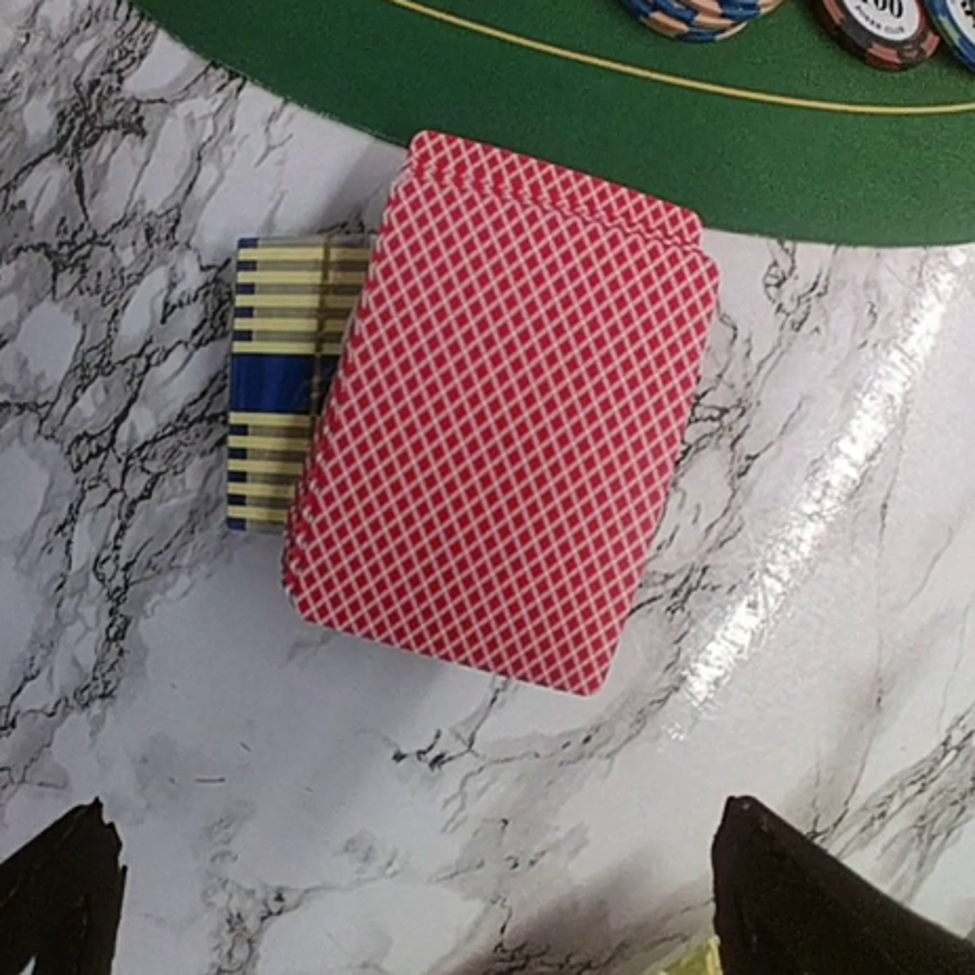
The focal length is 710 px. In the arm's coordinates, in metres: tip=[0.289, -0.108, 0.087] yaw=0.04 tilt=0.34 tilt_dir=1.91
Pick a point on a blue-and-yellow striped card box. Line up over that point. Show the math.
Blue-and-yellow striped card box: at (297, 285)
Going straight down, the gripper lands at: (447, 663)
Offset right in the image ~ -0.028 m
Offset up in the image ~ 0.089 m
Image right, in the arm's axes = (cos(yaw), sin(yaw)) = (cos(0.04), sin(0.04)) = (0.999, 0.040)
Image up, in the arm's axes = (-sin(yaw), cos(yaw)) = (-0.040, 0.999)
Move = offset right * image right + offset up * image up = -0.028 * (0.999, 0.040) + 0.089 * (-0.040, 0.999) = (-0.032, 0.088) m
Target = tip + move = (0.289, -0.108) + (-0.032, 0.088) = (0.257, -0.020) m
Distance to move = sqrt((-0.032)**2 + 0.088**2) = 0.094 m
Lined up already (within 0.02 m)? 0.094 >= 0.02, so no
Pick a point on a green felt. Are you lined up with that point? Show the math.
Green felt: at (765, 169)
Going straight down, the gripper lands at: (447, 663)
Offset right in the image ~ 0.081 m
Offset up in the image ~ 0.121 m
Image right, in the arm's axes = (cos(yaw), sin(yaw)) = (cos(0.04), sin(0.04)) = (0.999, 0.040)
Image up, in the arm's axes = (-sin(yaw), cos(yaw)) = (-0.040, 0.999)
Move = offset right * image right + offset up * image up = 0.081 * (0.999, 0.040) + 0.121 * (-0.040, 0.999) = (0.076, 0.124) m
Target = tip + move = (0.289, -0.108) + (0.076, 0.124) = (0.365, 0.016) m
Distance to move = sqrt(0.076**2 + 0.124**2) = 0.145 m
Lined up (within 0.02 m)? 0.145 >= 0.02, so no
